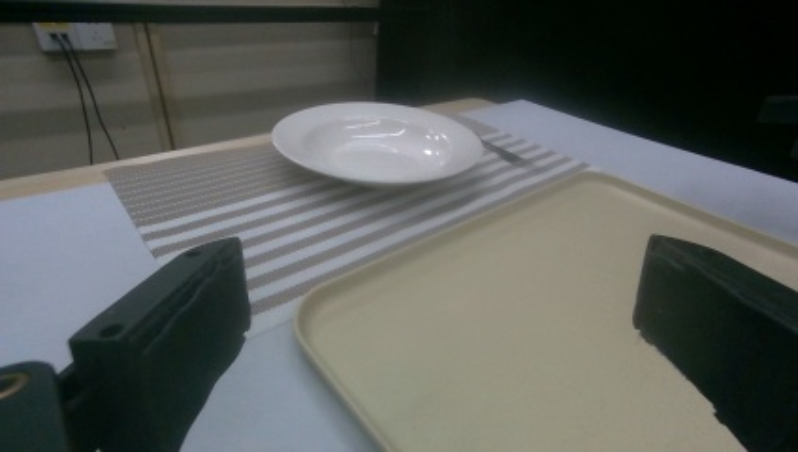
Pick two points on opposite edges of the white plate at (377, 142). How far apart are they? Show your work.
Actual size ≈ 20.9 cm
Edge pixels: (271, 134), (483, 153)
Size in pixels = √((483 - 271)² + (153 - 134)²) = 213 px
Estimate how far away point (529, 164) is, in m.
0.478
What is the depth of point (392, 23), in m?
1.483
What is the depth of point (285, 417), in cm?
19.5
